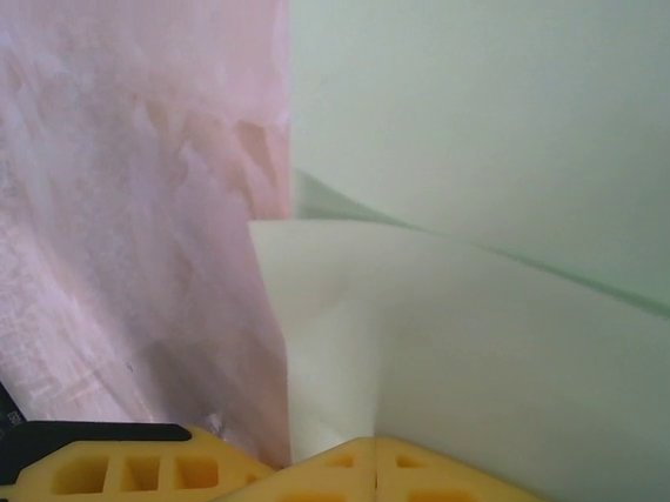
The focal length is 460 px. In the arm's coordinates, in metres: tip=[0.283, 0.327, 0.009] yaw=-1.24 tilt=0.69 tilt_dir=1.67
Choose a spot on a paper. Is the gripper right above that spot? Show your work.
Paper: pixel (495, 341)
Going straight down, the gripper lands at: (379, 460)
Error right in the picture ~ 0.023 m
Error up in the picture ~ 0.034 m
Picture right, in the arm's axes = (cos(yaw), sin(yaw)) = (cos(-1.24), sin(-1.24)) = (0.325, -0.946)
Picture up, in the arm's axes = (-sin(yaw), cos(yaw)) = (0.946, 0.325)
Move = error right * picture right + error up * picture up = 0.023 * (0.325, -0.946) + 0.034 * (0.946, 0.325) = (0.040, -0.011) m
Target = tip + move = (0.283, 0.327) + (0.040, -0.011) = (0.323, 0.316) m
Length of the move = sqrt(0.040**2 + (-0.011)**2) = 0.041 m
Lined up (within 0.02 m)? 0.041 >= 0.02, so no
